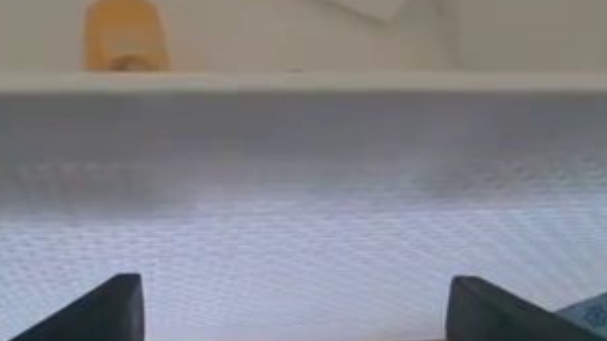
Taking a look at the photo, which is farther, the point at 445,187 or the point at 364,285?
the point at 364,285

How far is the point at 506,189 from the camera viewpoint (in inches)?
5.02

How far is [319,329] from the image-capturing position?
0.796 ft

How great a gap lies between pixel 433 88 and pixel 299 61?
0.28 metres

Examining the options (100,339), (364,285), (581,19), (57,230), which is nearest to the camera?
(100,339)

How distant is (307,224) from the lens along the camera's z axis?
0.13 metres

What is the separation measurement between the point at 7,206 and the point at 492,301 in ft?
0.26

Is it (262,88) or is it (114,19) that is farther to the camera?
(114,19)

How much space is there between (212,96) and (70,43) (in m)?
0.28

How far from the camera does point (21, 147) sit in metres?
0.09

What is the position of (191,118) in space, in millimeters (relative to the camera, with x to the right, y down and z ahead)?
(-15, -7, 89)

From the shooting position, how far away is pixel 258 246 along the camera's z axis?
0.14m

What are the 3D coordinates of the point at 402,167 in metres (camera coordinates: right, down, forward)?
(0.016, 0.000, 0.113)

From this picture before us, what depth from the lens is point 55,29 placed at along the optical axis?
13.53 inches

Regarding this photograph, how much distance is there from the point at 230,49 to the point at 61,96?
28.5 centimetres

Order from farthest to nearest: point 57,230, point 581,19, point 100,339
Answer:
point 581,19
point 57,230
point 100,339

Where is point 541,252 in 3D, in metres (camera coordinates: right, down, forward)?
(0.059, 0.021, 0.172)

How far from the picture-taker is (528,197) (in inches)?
5.28

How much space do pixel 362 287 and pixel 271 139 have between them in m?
0.10

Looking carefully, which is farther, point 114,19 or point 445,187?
point 114,19

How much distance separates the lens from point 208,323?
20.9cm

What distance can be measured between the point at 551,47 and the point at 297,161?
0.23m

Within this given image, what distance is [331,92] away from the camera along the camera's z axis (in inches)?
3.45
